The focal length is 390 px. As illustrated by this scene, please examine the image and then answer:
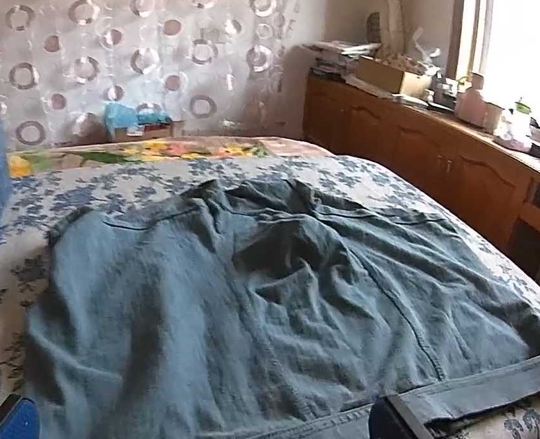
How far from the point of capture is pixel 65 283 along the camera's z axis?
22.5 centimetres

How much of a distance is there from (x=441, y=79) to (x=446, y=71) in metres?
0.073

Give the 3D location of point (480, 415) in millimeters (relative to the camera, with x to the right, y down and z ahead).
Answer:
(136, 111, 198)

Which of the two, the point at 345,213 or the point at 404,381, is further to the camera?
the point at 345,213

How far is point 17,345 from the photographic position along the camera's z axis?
7.60 inches

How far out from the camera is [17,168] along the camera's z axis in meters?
1.041

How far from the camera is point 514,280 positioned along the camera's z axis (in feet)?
1.183

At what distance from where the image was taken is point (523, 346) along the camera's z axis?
0.839 ft

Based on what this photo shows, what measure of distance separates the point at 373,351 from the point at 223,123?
206.0 centimetres

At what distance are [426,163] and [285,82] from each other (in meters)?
0.988

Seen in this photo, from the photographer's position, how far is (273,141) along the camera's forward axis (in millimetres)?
1581

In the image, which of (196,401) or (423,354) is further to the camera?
(423,354)

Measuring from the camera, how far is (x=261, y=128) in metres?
2.270

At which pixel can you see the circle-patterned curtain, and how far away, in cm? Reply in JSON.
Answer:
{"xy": [90, 15], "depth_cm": 163.1}

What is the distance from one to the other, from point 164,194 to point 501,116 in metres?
1.605

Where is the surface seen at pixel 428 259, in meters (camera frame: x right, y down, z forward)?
(0.144, 0.031, 0.337)

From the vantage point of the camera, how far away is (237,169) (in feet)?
1.634

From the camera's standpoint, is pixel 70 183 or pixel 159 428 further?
pixel 70 183
